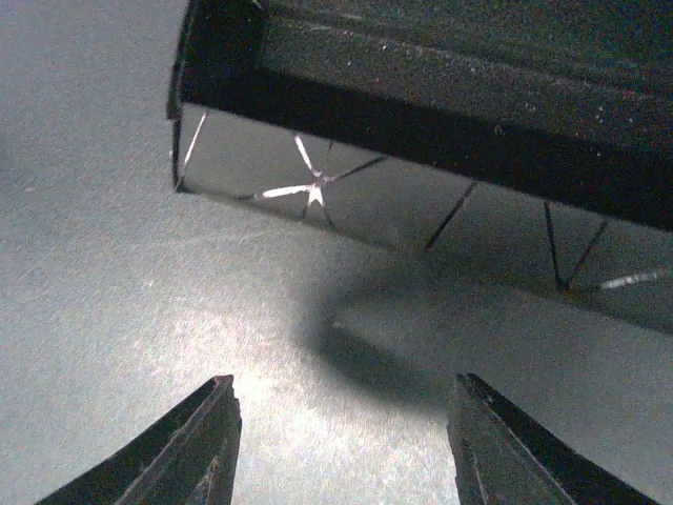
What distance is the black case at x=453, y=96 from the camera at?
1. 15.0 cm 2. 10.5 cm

2

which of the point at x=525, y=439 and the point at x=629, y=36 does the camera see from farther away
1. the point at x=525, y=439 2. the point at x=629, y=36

2

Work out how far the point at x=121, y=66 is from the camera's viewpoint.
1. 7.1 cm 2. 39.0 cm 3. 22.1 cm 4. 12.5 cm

4

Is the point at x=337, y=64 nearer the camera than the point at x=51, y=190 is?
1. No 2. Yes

2

